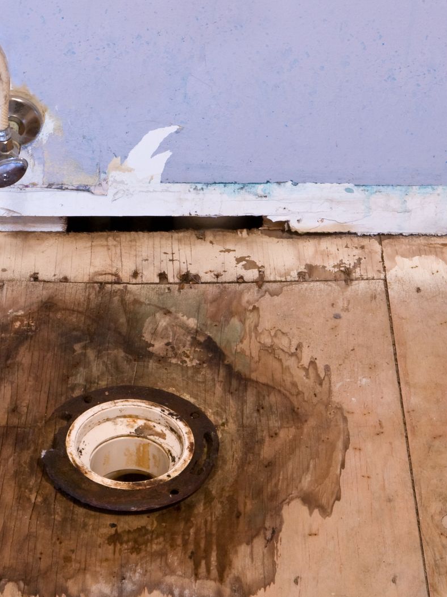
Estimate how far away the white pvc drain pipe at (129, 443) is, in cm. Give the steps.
Edges: (65, 443), (194, 443)
Physical size ≈ 15.8 cm
Apparent size = 194 - 65 = 129 px
Focal length ≈ 960 px
Distance = focal length · physical size / apparent size = 960 · 15.8 / 129 = 117.6 cm
